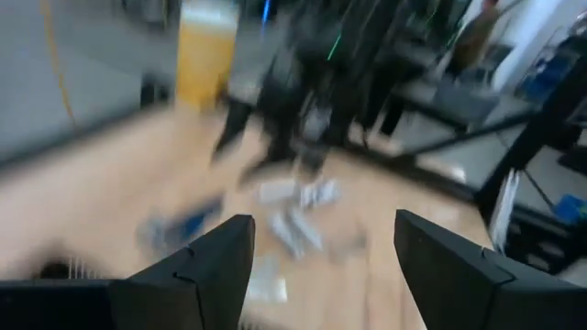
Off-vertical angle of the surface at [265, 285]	88°
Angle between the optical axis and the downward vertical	57°
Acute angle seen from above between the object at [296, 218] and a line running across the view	56°
